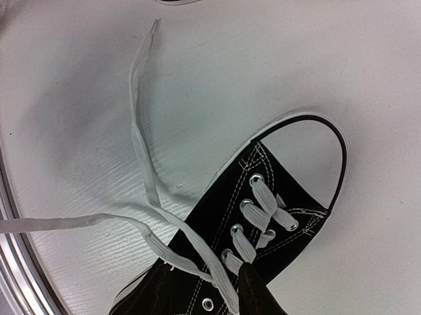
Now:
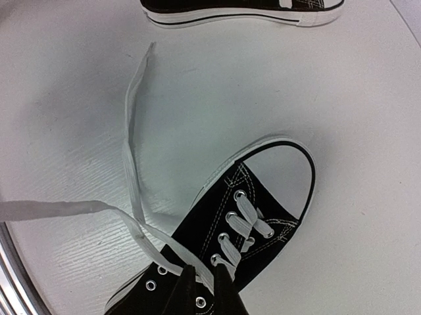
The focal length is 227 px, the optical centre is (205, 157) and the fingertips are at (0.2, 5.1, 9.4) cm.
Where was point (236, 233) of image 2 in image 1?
[251, 225]
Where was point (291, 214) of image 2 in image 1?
[318, 203]
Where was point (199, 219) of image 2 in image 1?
[210, 208]
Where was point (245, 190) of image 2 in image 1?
[262, 174]
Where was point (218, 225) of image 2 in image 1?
[231, 215]
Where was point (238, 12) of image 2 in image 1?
out of view
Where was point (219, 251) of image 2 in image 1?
[231, 246]
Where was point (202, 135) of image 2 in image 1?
[215, 114]
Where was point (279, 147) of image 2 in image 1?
[302, 123]
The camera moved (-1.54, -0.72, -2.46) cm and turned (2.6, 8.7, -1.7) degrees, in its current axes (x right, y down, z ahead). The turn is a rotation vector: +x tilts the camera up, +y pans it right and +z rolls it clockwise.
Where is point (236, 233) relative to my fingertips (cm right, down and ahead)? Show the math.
Match in image 1: (251, 225)
Lens distortion: small
Without the rotation = (251, 225) rotated by (-2.6, -8.7, 1.7) degrees = (214, 236)
Parallax in x = 214 − 236 = -22 px
Pixels from centre = 214 − 205 = 9 px
Depth = (focal length × move right − pixels from centre × move ahead) ÷ parallax = (227 × (-1.54) − 9 × (-2.46)) ÷ (-22) = (-349.58 − (-22.14)) ÷ (-22) = -327.44 ÷ (-22) = 14.9 cm
Right of the camera ≈ 2.1 cm
Down from the camera ≈ 5.2 cm
Offset = (right, down, depth) − fingertips = (2.1, 5.2, 14.9) − (0.2, 5.1, 9.4) = (1.9, 0.1, 5.5) cm
Between the fingers? no
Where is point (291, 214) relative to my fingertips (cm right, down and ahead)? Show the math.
Match in image 1: (318, 203)
Lens distortion: too large to triangulate
Depth by eye ≈ 16.8 cm
Right of the camera ≈ 6.8 cm
Down from the camera ≈ 4.6 cm
Offset = (right, down, depth) − fingertips = (6.8, 4.6, 16.8) − (0.2, 5.1, 9.4) = (6.6, -0.5, 7.4) cm
Between the fingers? no
